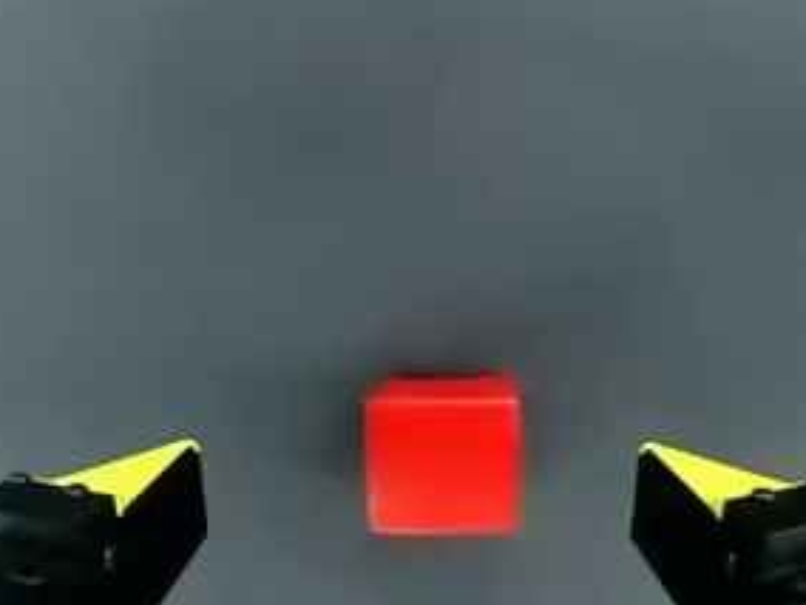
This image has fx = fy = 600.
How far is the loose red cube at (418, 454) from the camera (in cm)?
11.9
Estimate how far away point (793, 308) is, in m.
0.136
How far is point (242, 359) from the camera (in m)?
0.152
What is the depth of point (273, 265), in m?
0.154
